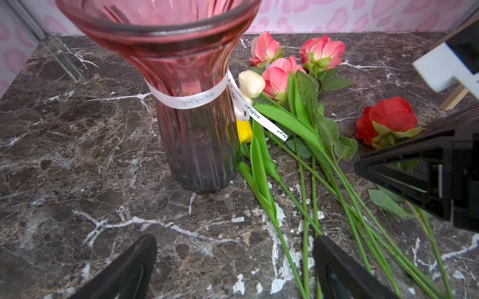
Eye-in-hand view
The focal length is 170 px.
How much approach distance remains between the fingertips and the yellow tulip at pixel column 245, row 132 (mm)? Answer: Estimated 182 mm.
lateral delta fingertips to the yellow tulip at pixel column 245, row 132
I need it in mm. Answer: 18 mm to the right, roughly.
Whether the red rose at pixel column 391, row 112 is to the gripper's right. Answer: Yes.
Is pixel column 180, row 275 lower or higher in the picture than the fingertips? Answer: In the picture, pixel column 180, row 275 appears lower than the fingertips.
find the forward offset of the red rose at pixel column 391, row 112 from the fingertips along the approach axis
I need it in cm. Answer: Approximately 18.7 cm.
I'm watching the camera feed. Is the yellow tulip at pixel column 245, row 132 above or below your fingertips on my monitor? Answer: In the photo, the yellow tulip at pixel column 245, row 132 is above the fingertips.
